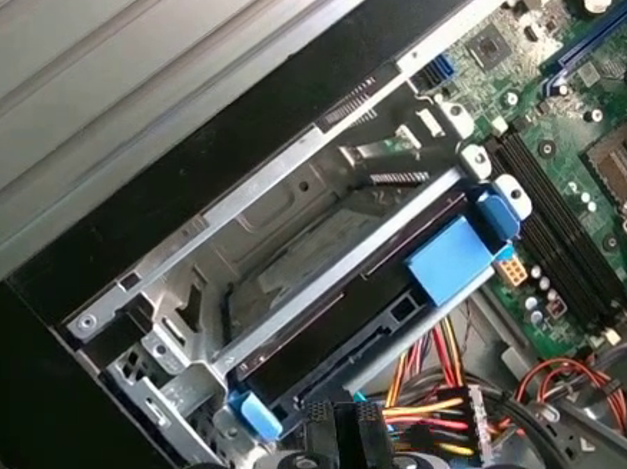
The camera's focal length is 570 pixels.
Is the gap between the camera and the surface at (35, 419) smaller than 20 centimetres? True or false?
True.

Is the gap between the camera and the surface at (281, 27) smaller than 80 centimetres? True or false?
True.

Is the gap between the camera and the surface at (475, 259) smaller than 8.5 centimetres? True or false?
False.

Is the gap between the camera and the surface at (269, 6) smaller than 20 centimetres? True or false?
False.

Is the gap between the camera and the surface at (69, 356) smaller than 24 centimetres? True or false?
True.

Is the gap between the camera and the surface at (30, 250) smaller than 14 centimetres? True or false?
False.

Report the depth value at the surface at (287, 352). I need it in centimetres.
Roughly 19.1 centimetres.

